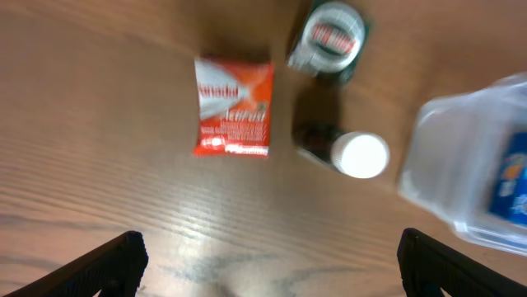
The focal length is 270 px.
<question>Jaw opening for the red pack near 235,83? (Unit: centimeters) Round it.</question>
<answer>Roughly 6 cm.</answer>
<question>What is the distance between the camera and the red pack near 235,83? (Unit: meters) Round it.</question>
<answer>Close to 0.23 m.</answer>
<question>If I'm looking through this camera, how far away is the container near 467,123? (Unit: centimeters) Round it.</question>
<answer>Around 22 cm.</answer>
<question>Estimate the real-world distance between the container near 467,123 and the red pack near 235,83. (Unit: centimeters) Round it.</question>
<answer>roughly 20 cm</answer>
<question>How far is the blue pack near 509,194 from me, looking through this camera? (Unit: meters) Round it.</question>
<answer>Approximately 0.29 m.</answer>
